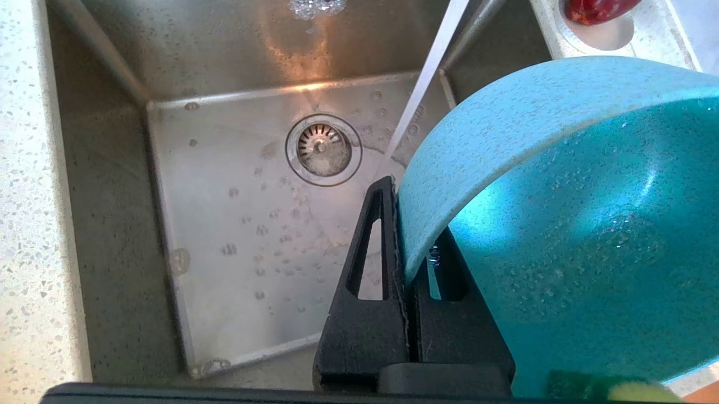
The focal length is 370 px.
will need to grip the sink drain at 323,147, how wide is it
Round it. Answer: Just about 0.11 m.
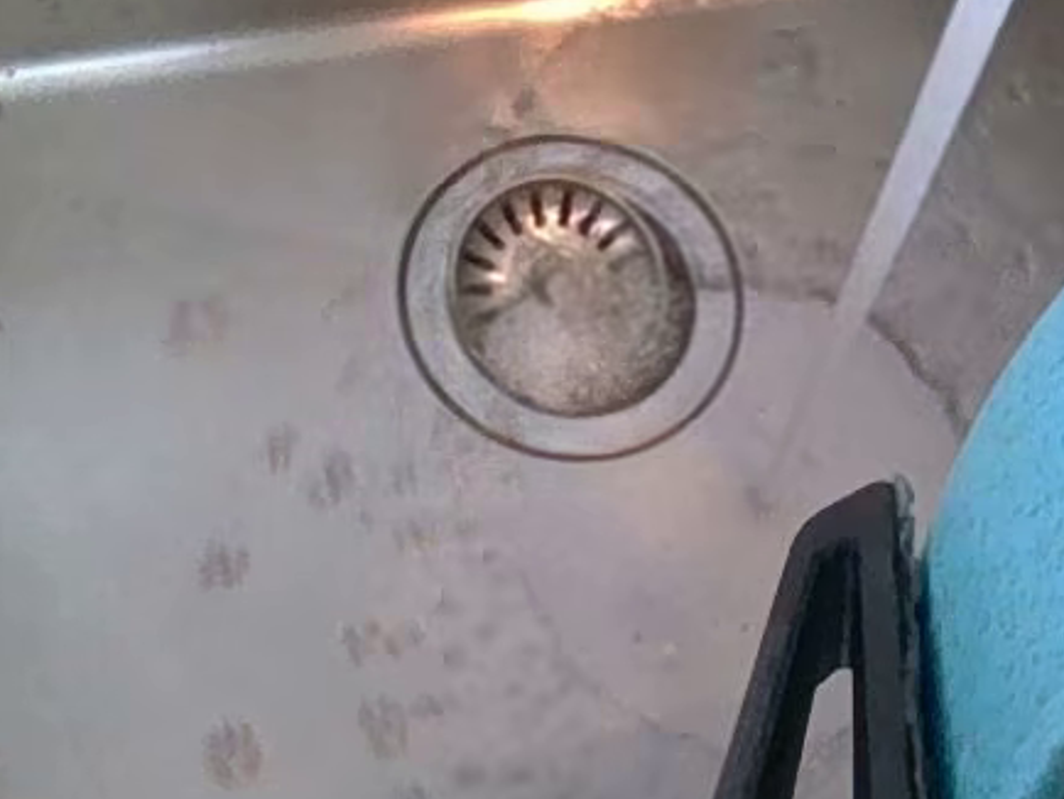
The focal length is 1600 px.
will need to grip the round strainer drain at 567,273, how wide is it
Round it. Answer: Just about 0.11 m.
